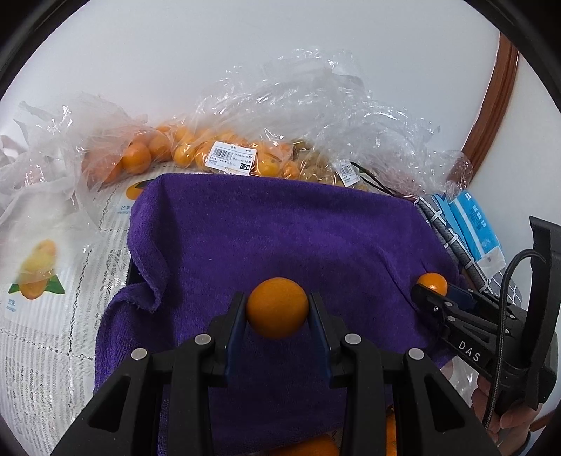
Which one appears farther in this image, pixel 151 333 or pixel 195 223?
pixel 195 223

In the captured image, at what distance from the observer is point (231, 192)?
0.643 feet

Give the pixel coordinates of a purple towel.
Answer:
[281,228]

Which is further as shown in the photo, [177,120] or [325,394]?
[177,120]

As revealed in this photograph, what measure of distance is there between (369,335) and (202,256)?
0.499 ft

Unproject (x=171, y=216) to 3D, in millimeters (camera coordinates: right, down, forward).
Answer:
(-91, -23, 170)

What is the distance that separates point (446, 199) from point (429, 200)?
14.2cm

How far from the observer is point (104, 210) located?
0.567 feet

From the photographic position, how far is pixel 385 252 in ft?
0.738

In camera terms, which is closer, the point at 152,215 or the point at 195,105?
the point at 152,215

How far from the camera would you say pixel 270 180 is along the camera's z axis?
207 mm

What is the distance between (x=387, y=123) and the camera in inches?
11.75

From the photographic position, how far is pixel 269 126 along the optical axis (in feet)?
0.883

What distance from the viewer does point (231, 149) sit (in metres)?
0.246

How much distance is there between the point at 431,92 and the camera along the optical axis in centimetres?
29.0

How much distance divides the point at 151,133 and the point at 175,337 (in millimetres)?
261

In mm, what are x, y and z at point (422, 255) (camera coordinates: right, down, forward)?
(192, 16, 237)

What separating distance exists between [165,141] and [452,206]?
0.522 m
